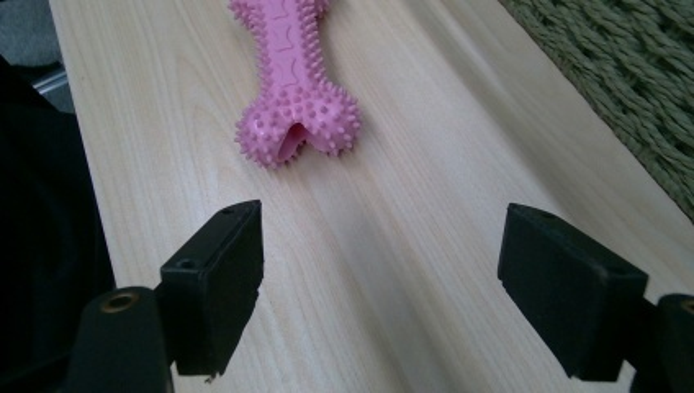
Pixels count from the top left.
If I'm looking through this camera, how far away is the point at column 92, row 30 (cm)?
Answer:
23.1
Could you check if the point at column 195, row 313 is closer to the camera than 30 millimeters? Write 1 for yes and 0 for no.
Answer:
0
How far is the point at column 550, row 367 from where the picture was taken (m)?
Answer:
0.138
